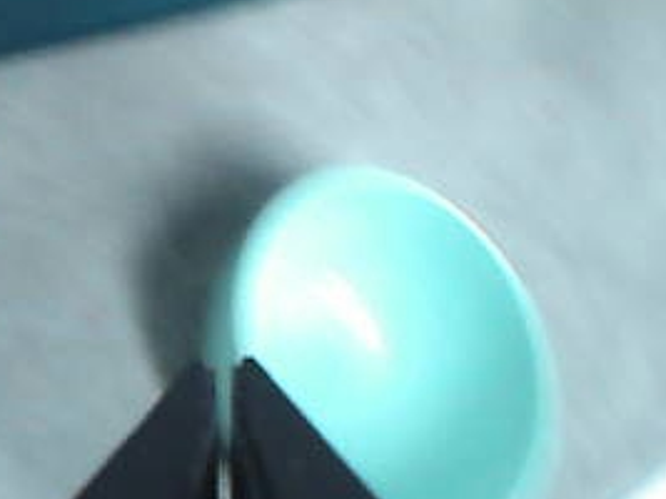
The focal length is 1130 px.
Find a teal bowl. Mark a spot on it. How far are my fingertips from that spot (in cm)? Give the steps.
Where the fingertips would meet: at (234, 393), depth ≈ 12.3 cm
Teal bowl: at (370, 295), depth ≈ 42.0 cm
Ahead = object depth - fingertip depth = 42.0 - 12.3 = 29.7 cm
Right of the fingertips ≈ 5.3 cm
Down from the fingertips ≈ 3.5 cm
Distance = sqrt(ahead^2 + right^2 + down^2) = sqrt(29.7^2 + 5.3^2 + 3.5^2) = 30.4 cm
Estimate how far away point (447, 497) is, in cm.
36.2
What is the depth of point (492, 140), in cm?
50.0
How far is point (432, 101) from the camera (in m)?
0.490
